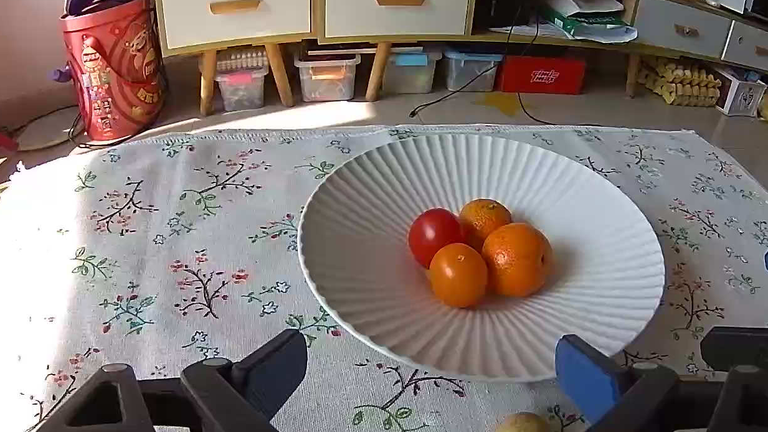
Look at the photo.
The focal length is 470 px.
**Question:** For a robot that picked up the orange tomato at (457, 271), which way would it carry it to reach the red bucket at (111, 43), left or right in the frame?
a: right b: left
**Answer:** b

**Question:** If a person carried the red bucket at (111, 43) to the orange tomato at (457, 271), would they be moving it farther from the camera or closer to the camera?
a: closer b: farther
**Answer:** a

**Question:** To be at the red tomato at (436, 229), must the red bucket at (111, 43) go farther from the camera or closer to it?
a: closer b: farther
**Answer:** a

